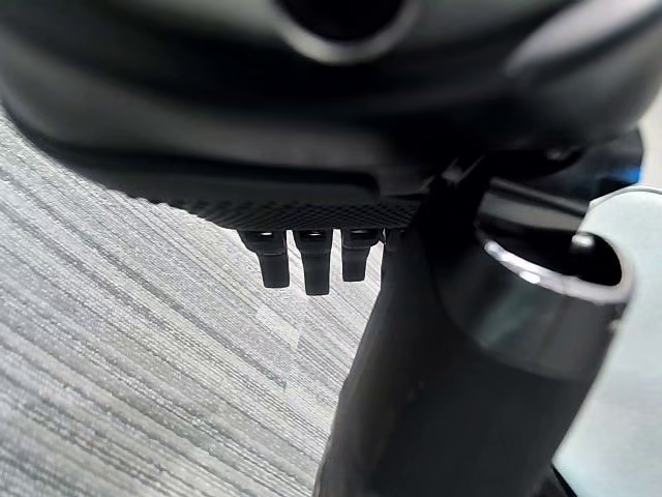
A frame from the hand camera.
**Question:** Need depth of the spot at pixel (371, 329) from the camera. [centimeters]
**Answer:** approx. 7.3 centimeters

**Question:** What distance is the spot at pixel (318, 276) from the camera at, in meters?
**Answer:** approx. 0.166 meters

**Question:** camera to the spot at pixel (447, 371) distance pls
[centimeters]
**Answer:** approx. 5.6 centimeters

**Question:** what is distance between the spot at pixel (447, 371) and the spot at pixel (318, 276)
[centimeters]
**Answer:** approx. 11.6 centimeters

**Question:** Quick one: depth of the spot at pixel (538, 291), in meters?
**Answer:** approx. 0.050 meters

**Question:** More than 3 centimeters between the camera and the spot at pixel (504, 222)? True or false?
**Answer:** true

